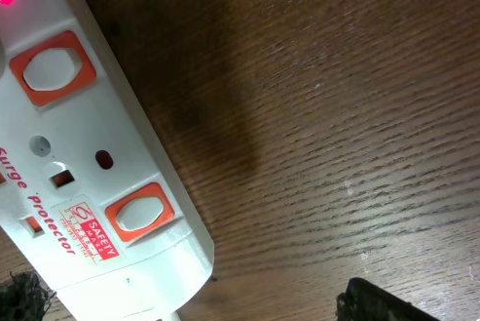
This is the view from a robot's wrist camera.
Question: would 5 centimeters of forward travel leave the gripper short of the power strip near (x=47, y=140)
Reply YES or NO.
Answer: NO

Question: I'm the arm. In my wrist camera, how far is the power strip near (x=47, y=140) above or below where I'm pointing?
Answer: 3.8 centimeters up

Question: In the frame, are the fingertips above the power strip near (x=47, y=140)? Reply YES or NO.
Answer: NO

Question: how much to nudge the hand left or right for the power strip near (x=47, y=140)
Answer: 4.8 centimeters to the left

